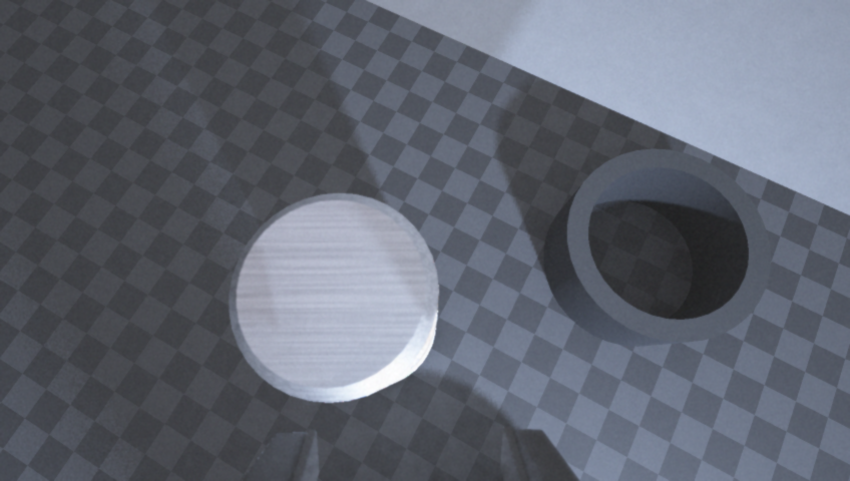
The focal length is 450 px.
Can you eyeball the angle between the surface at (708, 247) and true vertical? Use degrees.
0 degrees
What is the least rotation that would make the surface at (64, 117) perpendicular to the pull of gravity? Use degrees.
0 degrees
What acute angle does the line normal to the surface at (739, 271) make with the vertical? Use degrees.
90 degrees
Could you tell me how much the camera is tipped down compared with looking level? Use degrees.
75 degrees
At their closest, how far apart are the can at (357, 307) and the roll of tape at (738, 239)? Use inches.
2.7 in
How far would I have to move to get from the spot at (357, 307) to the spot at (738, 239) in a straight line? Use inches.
7.7 in
